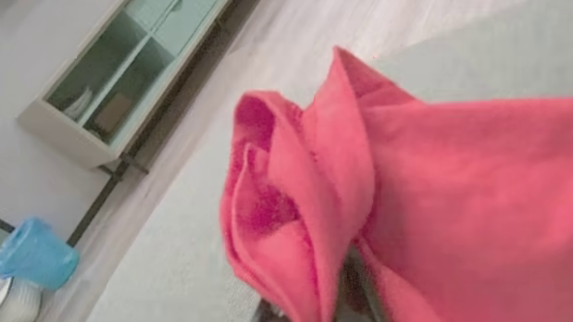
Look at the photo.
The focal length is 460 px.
Query: Please report the distance between the lens and point (193, 1).
a: 870 centimetres
b: 112 centimetres
c: 222 centimetres
d: 439 centimetres
Result: c
Query: Please determine how far apart point (122, 188) and point (464, 129) are.
a: 127 centimetres
b: 214 centimetres
Result: b
Query: Are the camera and point (60, 80) separated by more than 80 centimetres?
a: No
b: Yes
Result: b
Query: Camera-to-point (516, 69) range?
a: 25 centimetres
b: 12 centimetres
Result: a
Query: Work out how far point (122, 188) is from the camera's viewpoint.
a: 212 centimetres
b: 414 centimetres
c: 109 centimetres
d: 809 centimetres
Result: a
Query: What's the camera depth reading for point (464, 129)?
a: 28 centimetres
b: 14 centimetres
c: 58 centimetres
d: 7 centimetres
Result: b
Query: Tell me which of point (63, 122) and point (147, 64) is more distant from the lens.
a: point (63, 122)
b: point (147, 64)
Result: b
Query: How far apart are point (147, 64) and point (60, 80) in real space, point to point?
a: 89 centimetres
b: 43 centimetres
Result: b
